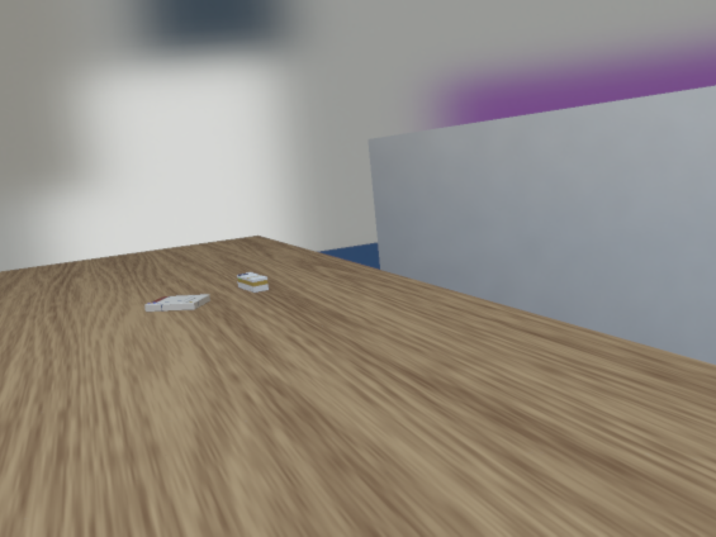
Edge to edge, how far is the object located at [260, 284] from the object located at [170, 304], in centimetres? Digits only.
6
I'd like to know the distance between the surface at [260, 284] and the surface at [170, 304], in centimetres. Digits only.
13
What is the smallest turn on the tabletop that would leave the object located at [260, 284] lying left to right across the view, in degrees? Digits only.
59
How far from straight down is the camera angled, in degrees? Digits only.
80
